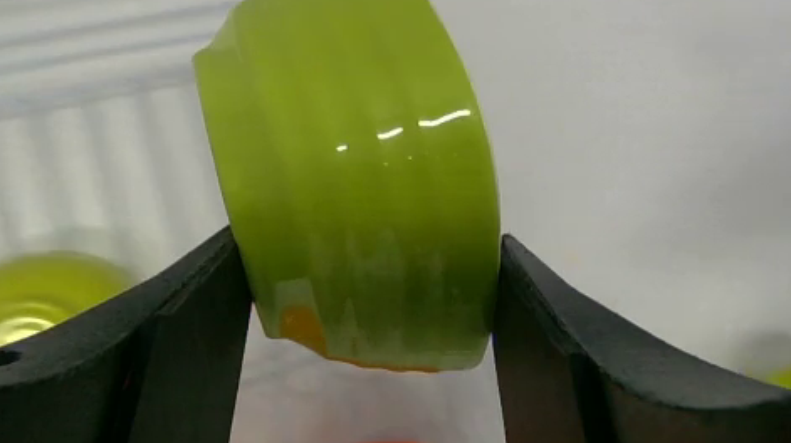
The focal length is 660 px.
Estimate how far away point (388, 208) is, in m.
0.119
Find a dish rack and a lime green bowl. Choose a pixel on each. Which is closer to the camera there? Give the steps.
Dish rack: at (36, 116), depth ≈ 38.9 cm
Lime green bowl: at (348, 141), depth ≈ 11.8 cm
Depths: 11.8 < 38.9
Answer: lime green bowl
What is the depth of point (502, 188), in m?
0.481
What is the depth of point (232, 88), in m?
0.128
